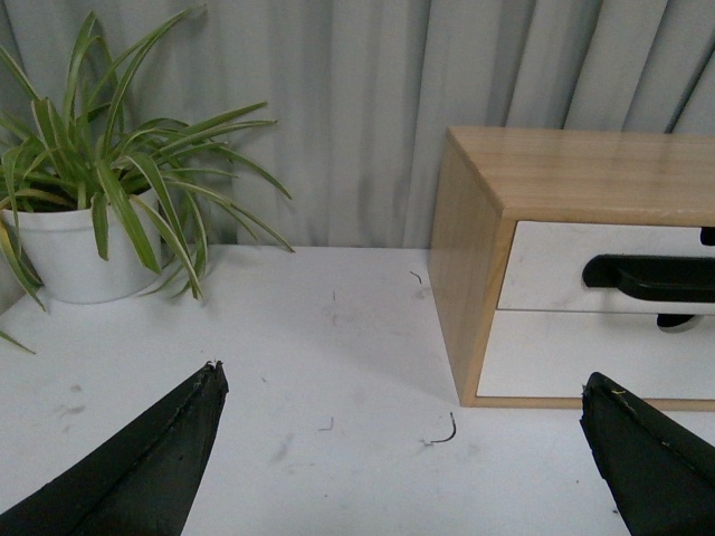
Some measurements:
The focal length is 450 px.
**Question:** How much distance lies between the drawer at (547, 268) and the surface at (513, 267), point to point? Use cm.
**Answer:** around 2.8 centimetres

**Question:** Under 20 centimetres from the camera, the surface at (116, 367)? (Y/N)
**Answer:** N

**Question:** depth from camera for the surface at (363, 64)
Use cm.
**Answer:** around 54.3 centimetres

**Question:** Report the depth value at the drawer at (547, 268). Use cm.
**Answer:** around 34.6 centimetres

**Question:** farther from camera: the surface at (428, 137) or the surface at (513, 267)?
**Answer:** the surface at (428, 137)

